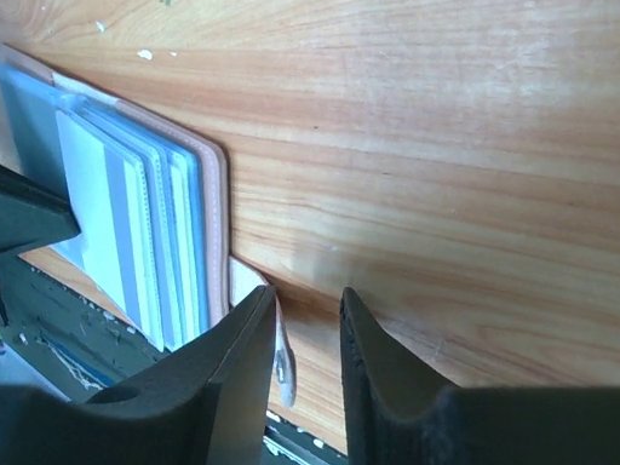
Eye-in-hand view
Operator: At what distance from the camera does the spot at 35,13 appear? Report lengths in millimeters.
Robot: 211
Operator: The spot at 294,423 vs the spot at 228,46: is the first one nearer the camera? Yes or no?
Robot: No.
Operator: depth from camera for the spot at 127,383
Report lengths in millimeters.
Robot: 82
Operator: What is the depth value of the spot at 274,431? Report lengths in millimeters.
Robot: 219
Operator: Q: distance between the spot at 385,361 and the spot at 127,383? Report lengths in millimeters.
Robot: 42
